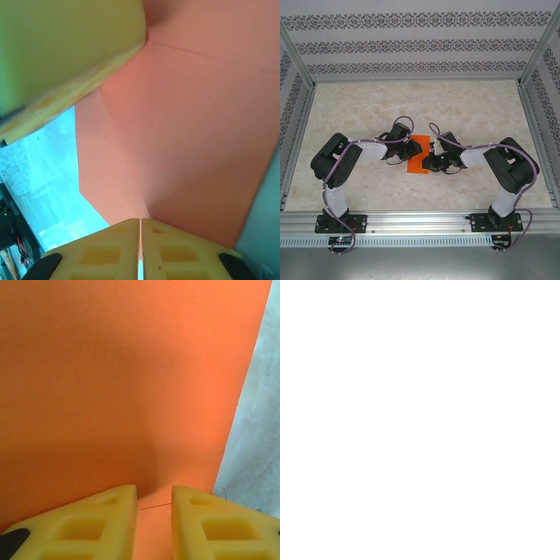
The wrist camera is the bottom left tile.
Question: up or down in the cam view to aim at the sheet seen at (111, 359)
Return JSON.
Answer: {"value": "up"}

Question: Report the depth value at the sheet seen at (111, 359). (Unit: cm) Round it. Return JSON.
Answer: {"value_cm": 7}

Question: How far to the side of the end effector does the sheet seen at (111, 359) lie? (Unit: cm) Round it. Return JSON. Count right as positive.
Answer: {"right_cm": -1}

